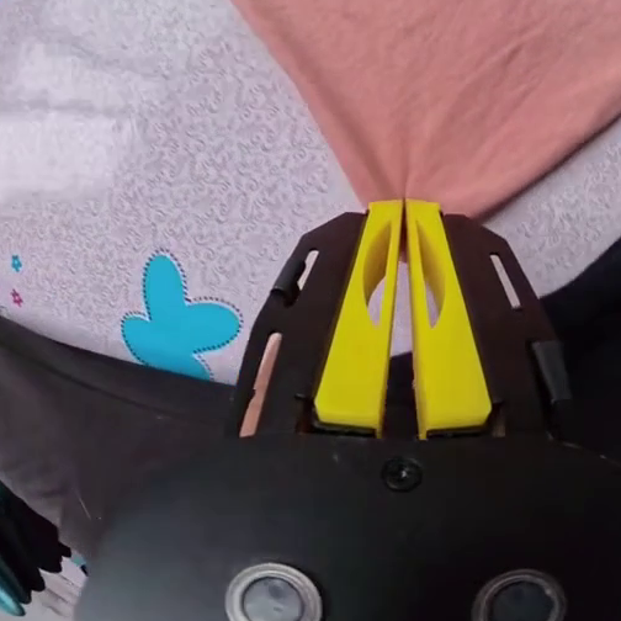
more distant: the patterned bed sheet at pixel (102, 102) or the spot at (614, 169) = the patterned bed sheet at pixel (102, 102)
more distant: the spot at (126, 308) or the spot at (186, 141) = the spot at (126, 308)
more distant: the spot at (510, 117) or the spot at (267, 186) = the spot at (267, 186)
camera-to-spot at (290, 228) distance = 18.6 cm
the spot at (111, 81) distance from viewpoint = 19.2 cm
